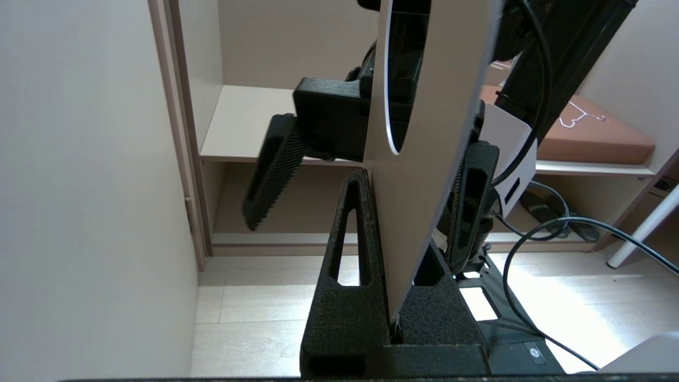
Input: What's the depth of the surface at column 617, row 220 in this frame in meters?
Output: 1.33 m.
Input: Tell me the distance between the camera and the surface at column 288, row 69. Use meters.
Output: 1.34 m.
Input: What's the as-the-crow-flies distance from the surface at column 614, row 331 to the surface at column 591, row 267 in meters?
Output: 0.30 m.
Input: Hey, which is nearer the camera, the surface at column 102, row 221 or the surface at column 139, row 300?
Output: The surface at column 102, row 221.
Input: The surface at column 591, row 267 — depth in meters?
Output: 1.45 m.
